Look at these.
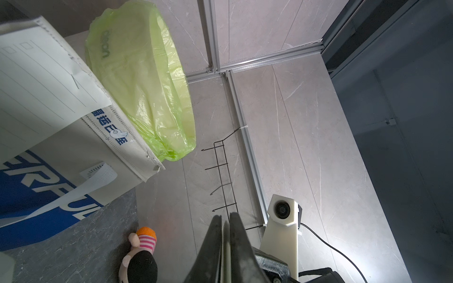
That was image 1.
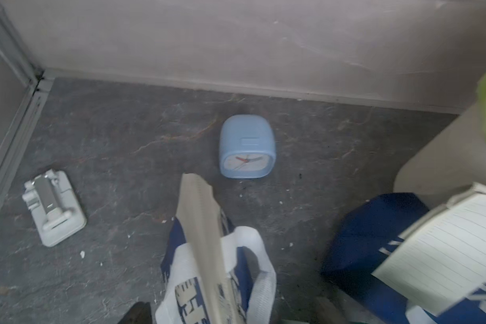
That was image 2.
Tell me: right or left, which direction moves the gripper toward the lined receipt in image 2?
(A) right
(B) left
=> (A)
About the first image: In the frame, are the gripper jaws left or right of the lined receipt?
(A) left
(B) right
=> (B)
